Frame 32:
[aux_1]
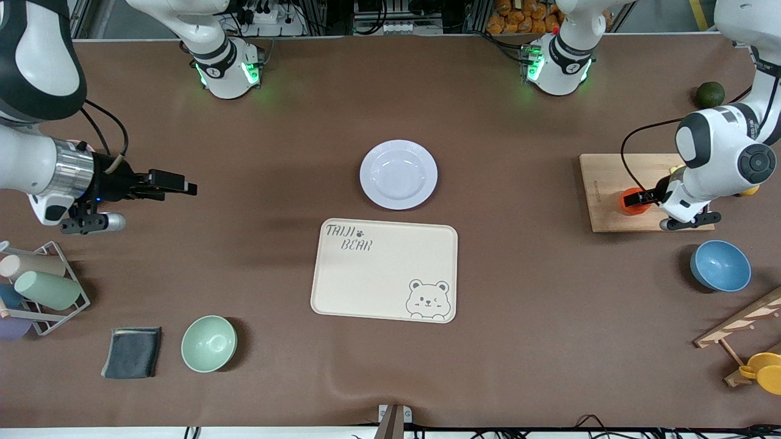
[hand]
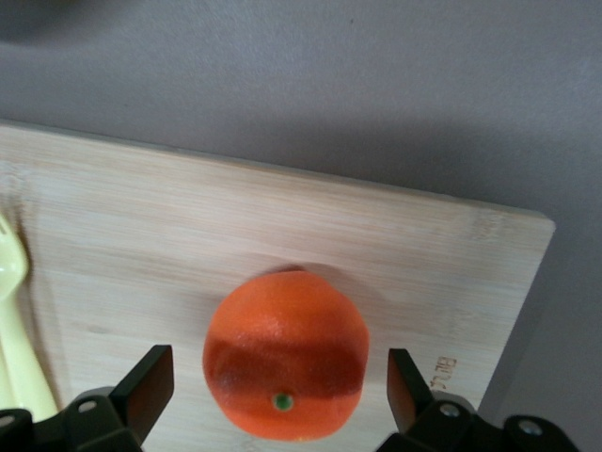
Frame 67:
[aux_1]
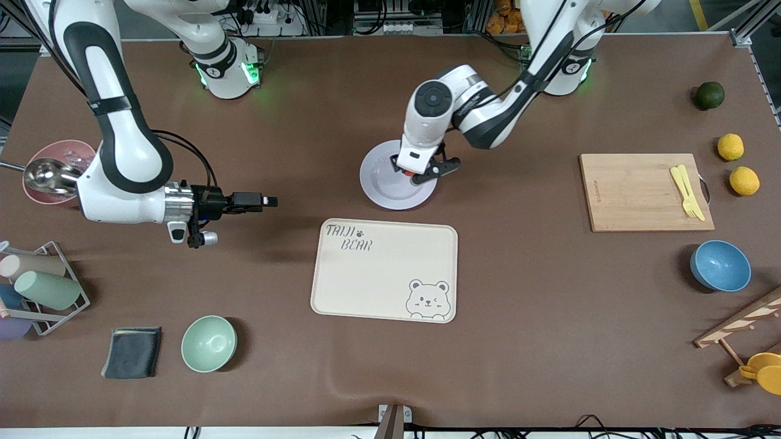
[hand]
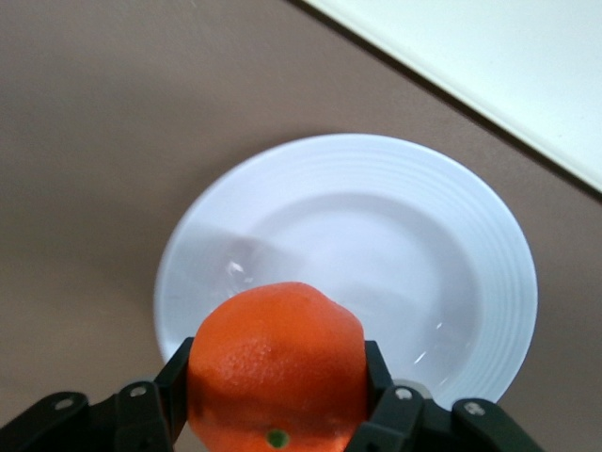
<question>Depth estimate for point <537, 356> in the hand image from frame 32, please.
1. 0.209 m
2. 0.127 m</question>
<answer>1</answer>
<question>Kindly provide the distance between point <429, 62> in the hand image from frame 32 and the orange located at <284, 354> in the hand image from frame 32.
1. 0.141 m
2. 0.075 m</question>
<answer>1</answer>
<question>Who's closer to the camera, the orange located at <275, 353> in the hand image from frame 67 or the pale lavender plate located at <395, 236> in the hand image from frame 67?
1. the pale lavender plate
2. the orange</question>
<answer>2</answer>
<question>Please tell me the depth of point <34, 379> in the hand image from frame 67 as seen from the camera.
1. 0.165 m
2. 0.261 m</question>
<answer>2</answer>
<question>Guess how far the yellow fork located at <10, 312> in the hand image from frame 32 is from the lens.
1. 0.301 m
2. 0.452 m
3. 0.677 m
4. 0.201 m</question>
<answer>4</answer>
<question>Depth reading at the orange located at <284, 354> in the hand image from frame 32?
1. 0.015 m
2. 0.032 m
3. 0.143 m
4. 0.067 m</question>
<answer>3</answer>
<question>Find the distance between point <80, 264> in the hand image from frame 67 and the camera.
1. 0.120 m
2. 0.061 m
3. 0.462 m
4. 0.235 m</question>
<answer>4</answer>
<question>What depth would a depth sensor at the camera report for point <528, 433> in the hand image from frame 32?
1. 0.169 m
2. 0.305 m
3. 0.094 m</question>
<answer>3</answer>
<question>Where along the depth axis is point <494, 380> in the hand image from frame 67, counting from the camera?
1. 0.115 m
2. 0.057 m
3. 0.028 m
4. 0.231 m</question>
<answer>4</answer>
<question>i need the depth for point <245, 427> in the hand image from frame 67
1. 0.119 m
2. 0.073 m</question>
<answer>1</answer>
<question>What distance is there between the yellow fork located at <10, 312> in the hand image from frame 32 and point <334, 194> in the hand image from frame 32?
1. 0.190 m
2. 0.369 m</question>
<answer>1</answer>
